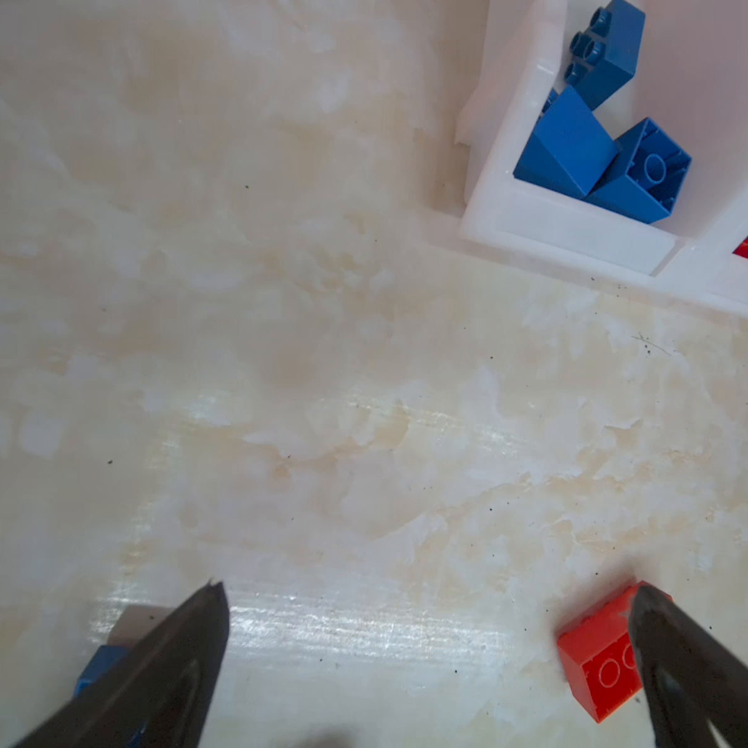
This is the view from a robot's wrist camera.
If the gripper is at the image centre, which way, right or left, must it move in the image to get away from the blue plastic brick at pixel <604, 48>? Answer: left
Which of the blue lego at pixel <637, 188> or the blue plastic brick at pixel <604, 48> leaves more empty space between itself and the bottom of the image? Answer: the blue plastic brick
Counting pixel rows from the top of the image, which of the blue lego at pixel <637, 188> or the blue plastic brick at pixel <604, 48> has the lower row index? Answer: the blue plastic brick
